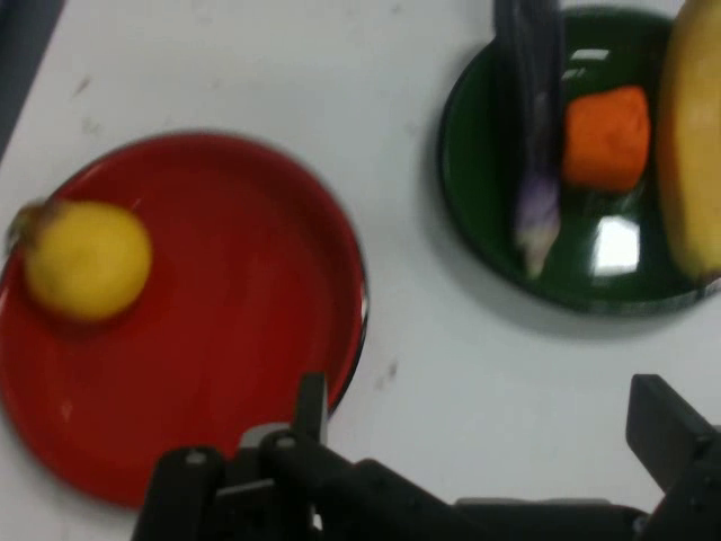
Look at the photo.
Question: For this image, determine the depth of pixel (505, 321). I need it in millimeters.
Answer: 450

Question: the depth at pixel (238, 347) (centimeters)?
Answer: 45.0

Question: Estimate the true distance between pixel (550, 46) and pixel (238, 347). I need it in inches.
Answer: 11.1

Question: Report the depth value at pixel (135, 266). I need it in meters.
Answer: 0.445

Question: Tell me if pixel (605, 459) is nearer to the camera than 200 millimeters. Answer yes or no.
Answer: No

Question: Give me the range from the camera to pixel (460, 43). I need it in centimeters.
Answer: 52.2

